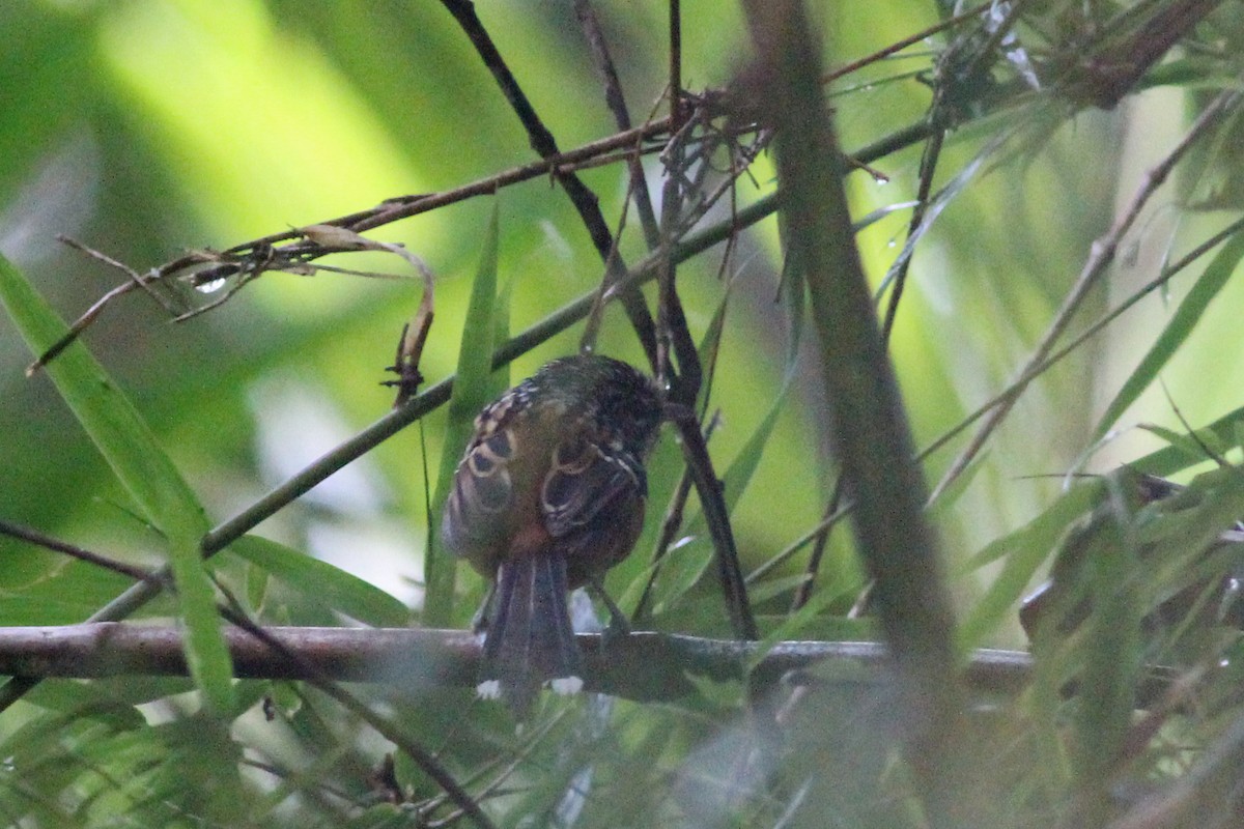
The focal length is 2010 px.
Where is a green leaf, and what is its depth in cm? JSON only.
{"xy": [464, 418], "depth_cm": 51.6}
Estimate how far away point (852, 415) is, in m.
0.283
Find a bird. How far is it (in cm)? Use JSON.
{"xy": [549, 511], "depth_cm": 57.4}
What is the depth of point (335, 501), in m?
0.690
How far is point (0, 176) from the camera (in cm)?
70.5
